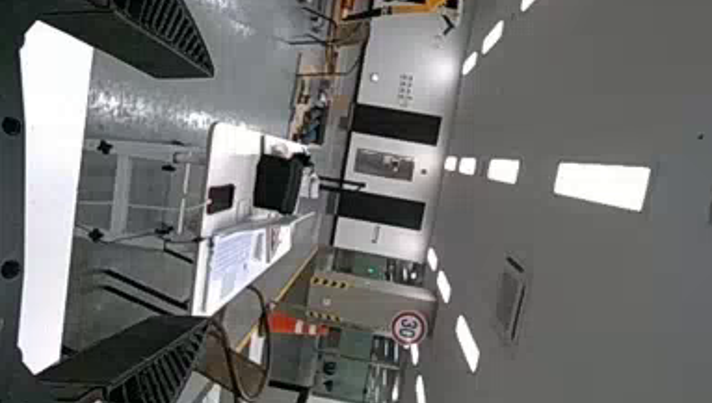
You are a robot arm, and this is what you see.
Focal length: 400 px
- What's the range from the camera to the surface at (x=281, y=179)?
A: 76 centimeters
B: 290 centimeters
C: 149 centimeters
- C
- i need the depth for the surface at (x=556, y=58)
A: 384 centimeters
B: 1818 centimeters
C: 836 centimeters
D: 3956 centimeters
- A
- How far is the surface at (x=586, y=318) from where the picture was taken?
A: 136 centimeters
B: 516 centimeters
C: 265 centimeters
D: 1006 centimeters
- C
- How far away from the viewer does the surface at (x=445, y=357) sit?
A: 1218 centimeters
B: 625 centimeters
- B
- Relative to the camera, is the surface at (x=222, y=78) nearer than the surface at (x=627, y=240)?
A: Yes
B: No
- B
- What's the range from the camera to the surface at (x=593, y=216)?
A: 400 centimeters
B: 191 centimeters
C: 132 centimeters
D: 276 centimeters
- D
